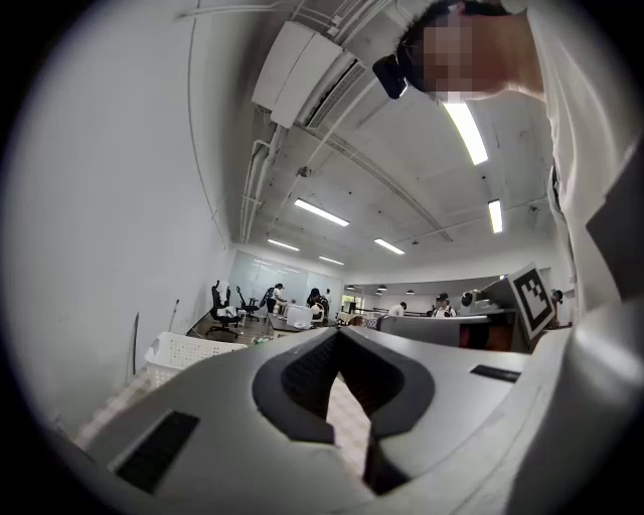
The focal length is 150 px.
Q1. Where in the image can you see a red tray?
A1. red tray not found

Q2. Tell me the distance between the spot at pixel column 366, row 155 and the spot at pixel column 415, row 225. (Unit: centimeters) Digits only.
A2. 215

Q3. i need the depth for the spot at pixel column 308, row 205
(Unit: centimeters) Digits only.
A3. 242

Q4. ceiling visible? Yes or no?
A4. yes

